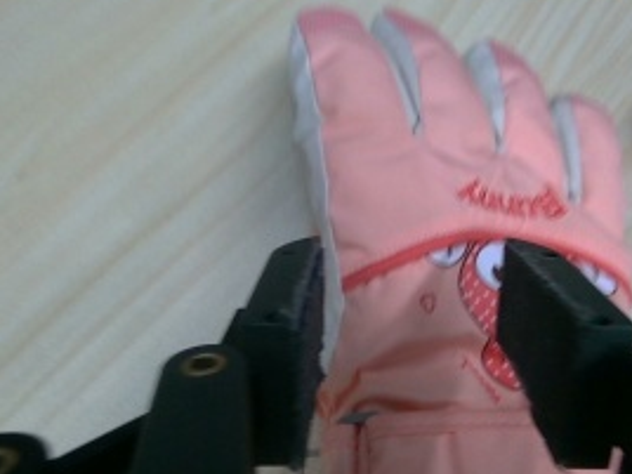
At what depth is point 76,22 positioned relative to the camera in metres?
0.220

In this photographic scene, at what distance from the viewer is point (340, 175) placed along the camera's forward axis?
5.59 inches

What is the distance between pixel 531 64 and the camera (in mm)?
201

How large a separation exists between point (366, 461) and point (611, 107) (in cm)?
16.8

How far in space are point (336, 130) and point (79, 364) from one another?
0.107m

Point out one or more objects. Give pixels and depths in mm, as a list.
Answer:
- pink glove (435, 142): 149 mm

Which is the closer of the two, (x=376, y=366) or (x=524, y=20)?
(x=376, y=366)

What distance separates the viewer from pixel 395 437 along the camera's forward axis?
0.105 meters

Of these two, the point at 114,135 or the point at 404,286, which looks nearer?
the point at 404,286

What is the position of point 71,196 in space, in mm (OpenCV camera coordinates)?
(-85, -14, 189)

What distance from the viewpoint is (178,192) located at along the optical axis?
187mm

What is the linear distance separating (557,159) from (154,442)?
0.149 metres

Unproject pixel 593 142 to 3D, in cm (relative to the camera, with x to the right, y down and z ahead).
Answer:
(9.5, -3.2, 16.7)

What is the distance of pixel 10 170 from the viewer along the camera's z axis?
0.638ft

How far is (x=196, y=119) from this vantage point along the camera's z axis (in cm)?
19.9

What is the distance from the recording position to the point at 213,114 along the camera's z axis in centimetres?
19.9

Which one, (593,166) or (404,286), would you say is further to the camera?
(593,166)

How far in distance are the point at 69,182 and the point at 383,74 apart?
0.383 feet
